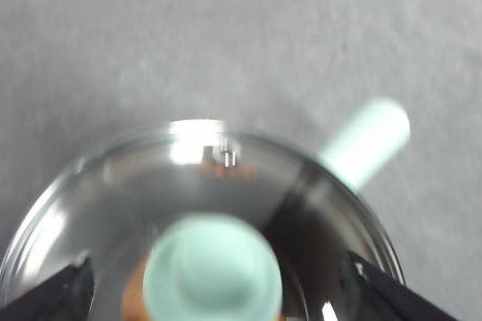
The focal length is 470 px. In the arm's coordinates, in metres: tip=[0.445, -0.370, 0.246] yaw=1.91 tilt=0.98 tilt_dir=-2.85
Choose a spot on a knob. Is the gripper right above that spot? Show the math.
Knob: at (212, 284)
Where the gripper would land: (216, 299)
Gap right in the image ≈ -0.001 m
Gap up in the image ≈ 0.003 m
Image right, in the arm's axes = (cos(yaw), sin(yaw)) = (cos(1.91), sin(1.91)) = (-0.333, 0.943)
Image up, in the arm's axes = (-sin(yaw), cos(yaw)) = (-0.943, -0.333)
Move = gap right × image right + gap up × image up = -0.001 × (-0.333, 0.943) + 0.003 × (-0.943, -0.333) = (-0.002, -0.002) m
New position = tip + move = (0.445, -0.370) + (-0.002, -0.002) = (0.443, -0.372) m
Distance to move = √((-0.002)² + (-0.002)²) = 0.003 m
Lined up (within 0.02 m)? 0.003 < 0.02, so yes
